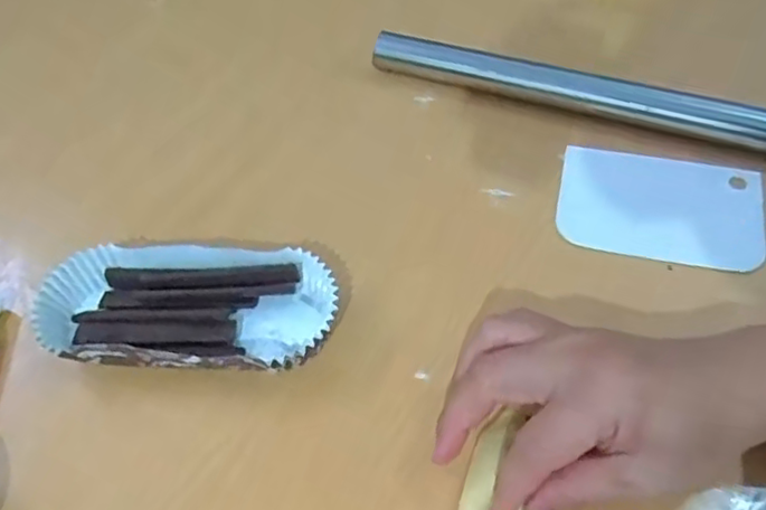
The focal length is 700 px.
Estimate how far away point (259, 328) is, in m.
0.35
